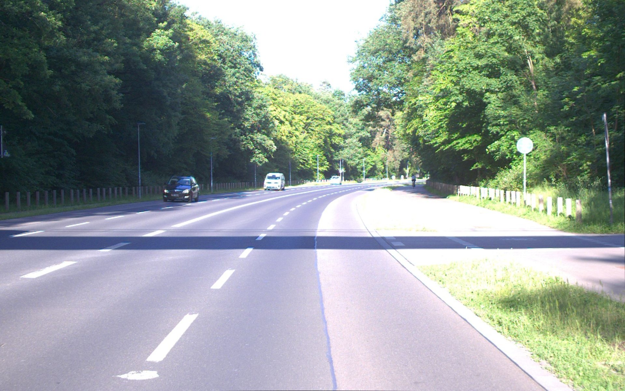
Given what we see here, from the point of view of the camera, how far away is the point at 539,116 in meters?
52.2

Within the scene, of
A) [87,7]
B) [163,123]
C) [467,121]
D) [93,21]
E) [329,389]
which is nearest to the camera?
[329,389]

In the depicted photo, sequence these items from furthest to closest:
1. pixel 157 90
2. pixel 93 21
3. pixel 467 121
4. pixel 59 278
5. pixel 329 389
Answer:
pixel 157 90 > pixel 467 121 > pixel 93 21 > pixel 59 278 > pixel 329 389

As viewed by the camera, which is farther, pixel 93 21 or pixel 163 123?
pixel 163 123

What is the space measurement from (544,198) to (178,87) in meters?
37.4

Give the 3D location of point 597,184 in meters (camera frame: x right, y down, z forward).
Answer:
(9.91, -0.25, 38.50)

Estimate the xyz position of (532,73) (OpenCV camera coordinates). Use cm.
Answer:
(1184, -623, 5946)

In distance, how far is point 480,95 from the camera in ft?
192

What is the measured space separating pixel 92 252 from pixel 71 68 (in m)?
29.5

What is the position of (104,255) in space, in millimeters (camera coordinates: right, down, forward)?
(-3932, 1212, 21237)

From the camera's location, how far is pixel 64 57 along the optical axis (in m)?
49.0

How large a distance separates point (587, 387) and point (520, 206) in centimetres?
3805

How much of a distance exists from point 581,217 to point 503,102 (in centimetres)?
2343

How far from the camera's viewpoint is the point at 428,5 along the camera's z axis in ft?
240

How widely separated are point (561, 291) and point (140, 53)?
52.1 metres

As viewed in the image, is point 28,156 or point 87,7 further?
point 28,156

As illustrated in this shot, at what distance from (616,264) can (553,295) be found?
6.36 m

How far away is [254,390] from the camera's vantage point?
8.04 m

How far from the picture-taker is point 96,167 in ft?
246

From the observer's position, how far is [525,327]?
11.1m

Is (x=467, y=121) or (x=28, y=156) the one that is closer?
(x=28, y=156)

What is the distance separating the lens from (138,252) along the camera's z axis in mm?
22257

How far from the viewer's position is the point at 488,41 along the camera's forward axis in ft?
189
